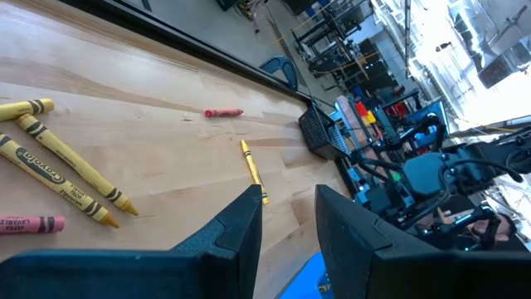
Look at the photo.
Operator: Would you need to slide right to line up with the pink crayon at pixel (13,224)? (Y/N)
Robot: N
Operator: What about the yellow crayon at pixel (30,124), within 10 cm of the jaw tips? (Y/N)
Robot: N
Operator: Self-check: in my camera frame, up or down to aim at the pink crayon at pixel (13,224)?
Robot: down
